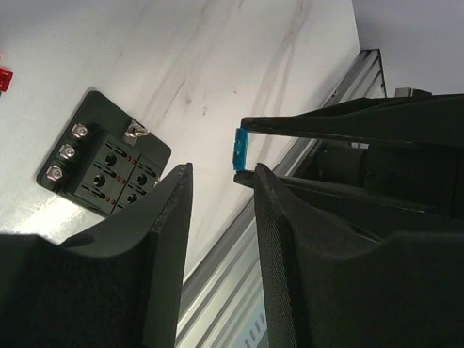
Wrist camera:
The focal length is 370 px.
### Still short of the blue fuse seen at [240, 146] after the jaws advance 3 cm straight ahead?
nope

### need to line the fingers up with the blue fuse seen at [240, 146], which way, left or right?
right

